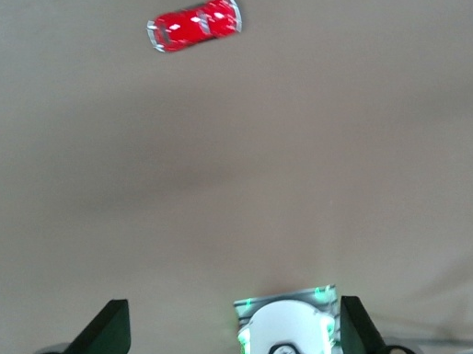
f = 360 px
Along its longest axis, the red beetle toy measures 12.1 cm.
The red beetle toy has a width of 4.4 cm.
